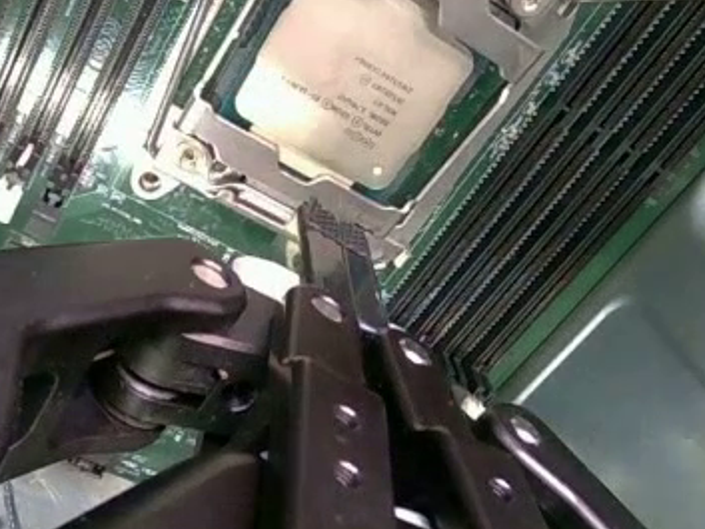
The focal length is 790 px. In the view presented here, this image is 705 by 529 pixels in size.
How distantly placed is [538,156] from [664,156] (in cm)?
3.1

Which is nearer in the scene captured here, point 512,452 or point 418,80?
point 512,452

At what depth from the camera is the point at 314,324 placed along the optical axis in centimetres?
11.8

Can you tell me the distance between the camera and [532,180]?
0.20 m

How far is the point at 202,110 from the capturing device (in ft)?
0.59

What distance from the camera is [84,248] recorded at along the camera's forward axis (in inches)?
4.06

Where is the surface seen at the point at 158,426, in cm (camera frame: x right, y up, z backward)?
(-2.7, -2.3, -10.8)

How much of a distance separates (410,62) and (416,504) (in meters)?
0.11

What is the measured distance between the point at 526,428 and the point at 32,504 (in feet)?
0.64

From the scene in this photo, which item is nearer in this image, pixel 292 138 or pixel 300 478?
pixel 300 478

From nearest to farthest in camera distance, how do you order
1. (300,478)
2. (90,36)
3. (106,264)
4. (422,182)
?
(300,478) < (106,264) < (90,36) < (422,182)

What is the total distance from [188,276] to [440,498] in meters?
0.05

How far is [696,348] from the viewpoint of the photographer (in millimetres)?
189

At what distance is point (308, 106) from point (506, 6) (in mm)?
47

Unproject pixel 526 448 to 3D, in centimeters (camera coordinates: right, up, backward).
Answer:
(2.5, -2.7, -11.9)

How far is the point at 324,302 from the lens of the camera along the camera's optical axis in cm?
12.8

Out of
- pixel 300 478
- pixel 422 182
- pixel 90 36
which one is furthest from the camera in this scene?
pixel 422 182

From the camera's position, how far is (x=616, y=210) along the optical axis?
8.33 inches

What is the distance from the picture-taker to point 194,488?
80 mm

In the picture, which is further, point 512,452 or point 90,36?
point 90,36

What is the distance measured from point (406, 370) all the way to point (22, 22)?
115 mm

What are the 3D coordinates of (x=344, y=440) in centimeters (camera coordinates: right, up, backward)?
(-0.1, -2.0, -9.0)

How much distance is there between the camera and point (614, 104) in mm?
198
